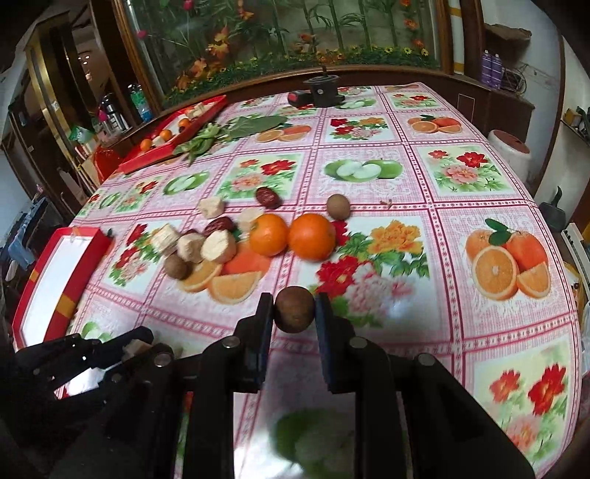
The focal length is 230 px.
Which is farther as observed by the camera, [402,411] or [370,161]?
[370,161]

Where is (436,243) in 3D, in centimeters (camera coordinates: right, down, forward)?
(9.6, 0.0, 12.9)

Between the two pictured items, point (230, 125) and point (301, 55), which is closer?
point (230, 125)

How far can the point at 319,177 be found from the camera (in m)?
0.203

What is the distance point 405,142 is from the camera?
8.39 inches

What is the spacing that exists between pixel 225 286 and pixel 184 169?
22.2 centimetres

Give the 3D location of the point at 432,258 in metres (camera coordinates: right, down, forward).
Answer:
(0.088, 0.010, 0.123)

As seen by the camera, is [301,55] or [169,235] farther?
[301,55]

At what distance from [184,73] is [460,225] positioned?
4.404 ft

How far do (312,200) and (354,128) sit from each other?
15.3 cm

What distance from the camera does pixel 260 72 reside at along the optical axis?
0.856 metres

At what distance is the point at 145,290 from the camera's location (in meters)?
0.158

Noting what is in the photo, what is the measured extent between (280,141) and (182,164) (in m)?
0.157

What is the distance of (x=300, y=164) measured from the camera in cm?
22.6

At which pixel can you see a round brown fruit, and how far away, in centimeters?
(294, 310), 10.2 centimeters

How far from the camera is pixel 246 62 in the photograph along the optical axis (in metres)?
0.834

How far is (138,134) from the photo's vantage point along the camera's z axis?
992 millimetres

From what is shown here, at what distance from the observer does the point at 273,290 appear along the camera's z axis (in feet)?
0.454
